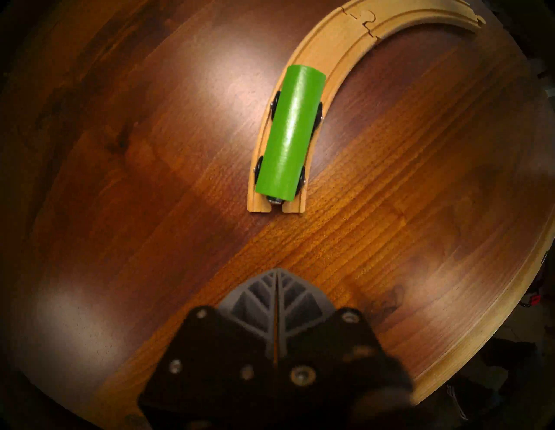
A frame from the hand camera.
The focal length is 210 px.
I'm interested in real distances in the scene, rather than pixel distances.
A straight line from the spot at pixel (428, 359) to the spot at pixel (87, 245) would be 33 cm long.
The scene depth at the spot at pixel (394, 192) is 15 cm.
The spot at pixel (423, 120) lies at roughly 15 cm from the camera.
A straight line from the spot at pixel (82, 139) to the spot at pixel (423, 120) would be 28 cm long.
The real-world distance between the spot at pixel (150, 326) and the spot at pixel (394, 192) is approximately 23 cm.
